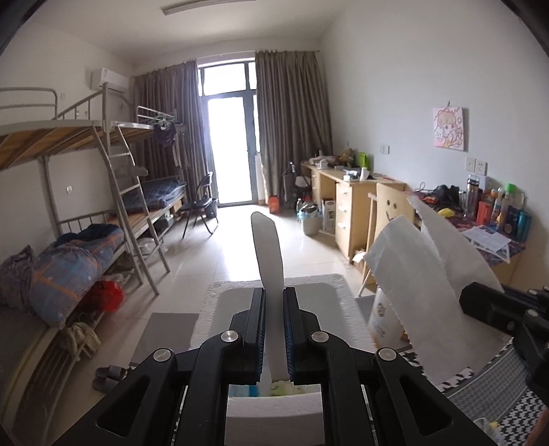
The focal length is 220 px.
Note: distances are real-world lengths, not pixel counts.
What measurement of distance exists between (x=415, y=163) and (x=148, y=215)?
2.343 meters

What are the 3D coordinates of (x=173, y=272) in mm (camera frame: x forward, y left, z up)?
(1942, 980, -468)

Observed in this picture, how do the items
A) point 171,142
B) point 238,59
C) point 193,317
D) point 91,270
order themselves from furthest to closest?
1. point 238,59
2. point 171,142
3. point 91,270
4. point 193,317

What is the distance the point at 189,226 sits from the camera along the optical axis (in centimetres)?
308.5

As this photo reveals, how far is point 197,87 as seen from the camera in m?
2.962

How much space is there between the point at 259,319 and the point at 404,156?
6.716 ft

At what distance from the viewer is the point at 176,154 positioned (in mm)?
2958

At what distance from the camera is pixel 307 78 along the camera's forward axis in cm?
308.8

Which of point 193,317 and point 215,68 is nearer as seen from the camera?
point 193,317

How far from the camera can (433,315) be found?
9.6 centimetres

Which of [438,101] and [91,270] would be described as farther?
[438,101]

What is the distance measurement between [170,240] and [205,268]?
960 millimetres

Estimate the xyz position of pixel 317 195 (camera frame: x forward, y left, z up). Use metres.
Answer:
(2.671, -0.532, 0.346)

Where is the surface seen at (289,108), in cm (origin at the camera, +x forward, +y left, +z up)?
(325.4, -23.9, 188.2)

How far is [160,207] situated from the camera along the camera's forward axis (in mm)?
2581

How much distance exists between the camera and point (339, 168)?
98.06 inches

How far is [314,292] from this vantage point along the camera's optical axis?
260 mm

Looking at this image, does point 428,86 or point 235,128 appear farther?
point 235,128

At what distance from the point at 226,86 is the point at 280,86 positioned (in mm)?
914

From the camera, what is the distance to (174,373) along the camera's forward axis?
5.7 centimetres

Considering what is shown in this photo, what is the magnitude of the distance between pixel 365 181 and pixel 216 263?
5.119ft

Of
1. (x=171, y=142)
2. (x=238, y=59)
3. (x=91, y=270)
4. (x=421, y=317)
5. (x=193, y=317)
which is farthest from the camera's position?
(x=238, y=59)

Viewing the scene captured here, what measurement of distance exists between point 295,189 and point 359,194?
1.550 meters
